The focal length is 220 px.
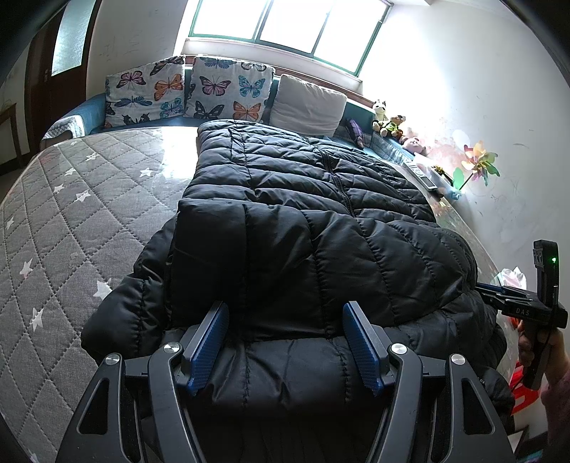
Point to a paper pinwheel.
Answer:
(478, 164)

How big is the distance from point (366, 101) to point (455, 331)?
2.771m

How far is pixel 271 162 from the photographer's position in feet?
0.971

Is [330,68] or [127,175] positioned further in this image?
[330,68]

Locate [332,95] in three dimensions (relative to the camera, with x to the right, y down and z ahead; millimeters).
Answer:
(421, -1340, 1611)

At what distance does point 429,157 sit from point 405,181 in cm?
175.5

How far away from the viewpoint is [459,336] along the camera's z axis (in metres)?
0.125

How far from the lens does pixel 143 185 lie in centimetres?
25.7

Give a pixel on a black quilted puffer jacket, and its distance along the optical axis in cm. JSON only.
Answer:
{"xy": [307, 220], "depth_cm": 15.8}

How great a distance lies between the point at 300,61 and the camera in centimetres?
184.9

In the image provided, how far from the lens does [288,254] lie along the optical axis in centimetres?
13.7

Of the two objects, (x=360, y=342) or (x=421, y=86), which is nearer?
(x=360, y=342)

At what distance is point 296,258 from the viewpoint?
0.453ft

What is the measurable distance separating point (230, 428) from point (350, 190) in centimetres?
34.4

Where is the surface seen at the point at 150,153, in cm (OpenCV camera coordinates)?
(-24.0, -16.3, 31.2)

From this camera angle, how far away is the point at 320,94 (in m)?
1.590

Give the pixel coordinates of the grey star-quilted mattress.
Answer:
(70, 220)

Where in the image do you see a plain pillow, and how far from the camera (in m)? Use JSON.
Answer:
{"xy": [307, 104], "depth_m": 1.632}

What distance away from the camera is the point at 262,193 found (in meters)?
0.232

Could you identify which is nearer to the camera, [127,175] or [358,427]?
[358,427]

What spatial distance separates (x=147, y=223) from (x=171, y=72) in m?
1.798
